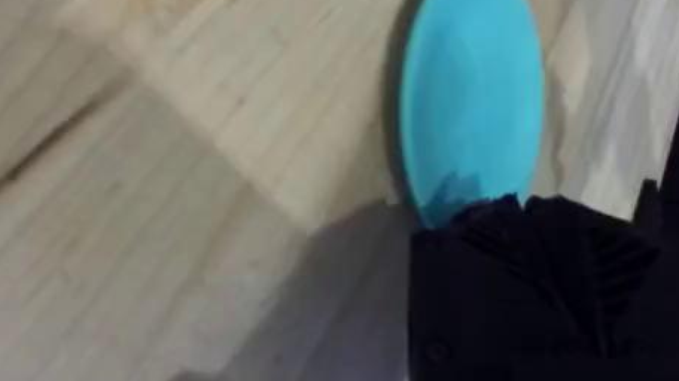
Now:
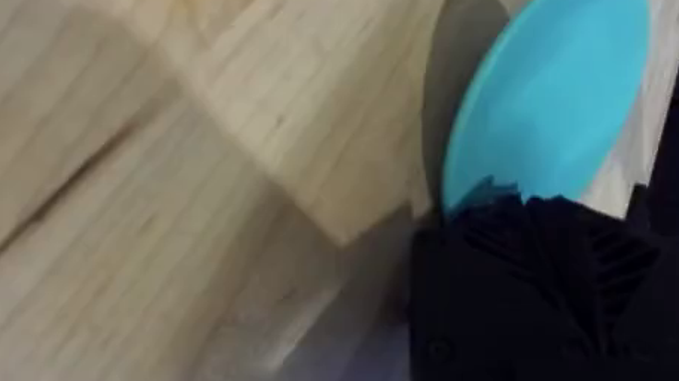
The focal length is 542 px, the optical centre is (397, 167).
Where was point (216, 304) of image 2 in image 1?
[184, 265]
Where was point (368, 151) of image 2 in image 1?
[334, 133]
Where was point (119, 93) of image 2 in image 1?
[84, 72]
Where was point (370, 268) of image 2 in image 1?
[342, 244]
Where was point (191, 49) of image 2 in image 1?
[150, 36]
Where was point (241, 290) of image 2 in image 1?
[209, 255]
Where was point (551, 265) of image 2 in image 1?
on the gripper
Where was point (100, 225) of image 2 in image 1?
[69, 187]
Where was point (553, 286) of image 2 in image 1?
on the gripper
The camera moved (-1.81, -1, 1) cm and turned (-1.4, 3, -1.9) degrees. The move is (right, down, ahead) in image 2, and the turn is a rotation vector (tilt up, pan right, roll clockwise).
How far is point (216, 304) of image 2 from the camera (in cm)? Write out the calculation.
In image 1: (184, 265)
Lens distortion: small
Without the rotation = (184, 265) rotated by (1.4, -3, 1.9) degrees = (148, 246)
Disparity in x = 148 − 216 = -68 px
Pixels from centre = 148 − 397 = -249 px
Depth = (focal length × move right − pixels from centre × move ahead) / disparity = (542 × (-1.81) − (-249) × 1) / (-68) = (-981.02 − (-249)) / (-68) = -732.02 / (-68) = 10.8 cm
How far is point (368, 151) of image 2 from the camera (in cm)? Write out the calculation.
In image 1: (334, 133)
Lens distortion: small
Without the rotation = (334, 133) rotated by (1.4, -3, 1.9) degrees = (306, 117)
Disparity in x = 306 − 368 = -62 px
Pixels from centre = 306 − 397 = -91 px
Depth = (focal length × move right − pixels from centre × move ahead) / disparity = (542 × (-1.81) − (-91) × 1) / (-62) = (-981.02 − (-91)) / (-62) = -890.02 / (-62) = 14.4 cm
